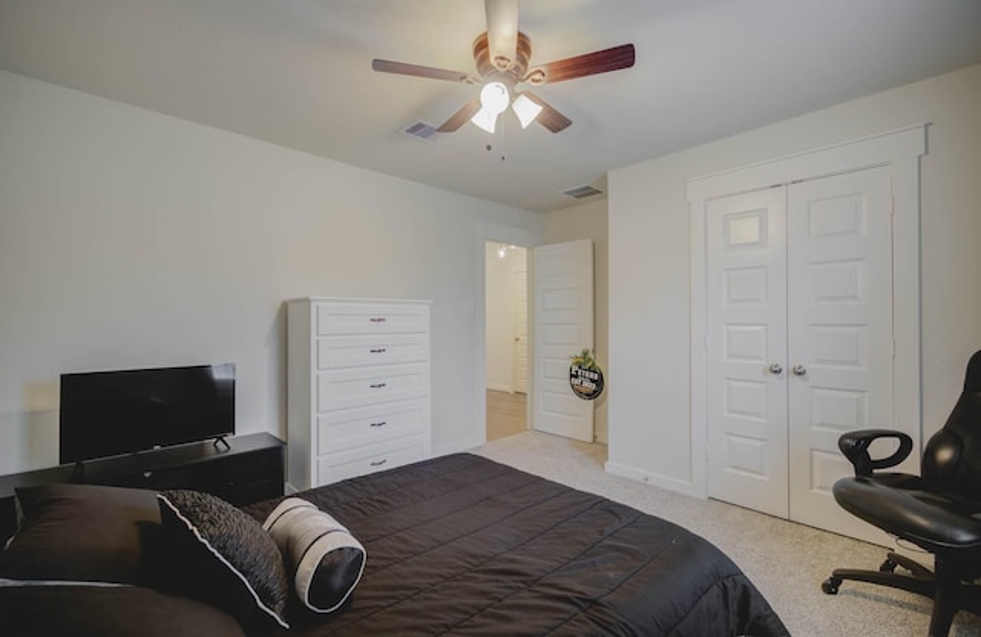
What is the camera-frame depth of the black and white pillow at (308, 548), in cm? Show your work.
Opposite edges: (269, 513), (351, 595)
True size parallel to the image plane: about 29.5 cm
Size in the image = sqrt((351 - 269)^2 + (595 - 513)^2) = 116 px
Focal length: about 420 px
Distance = focal length * true size / size in the image = 420 * 29.5 / 116 = 106.8 cm
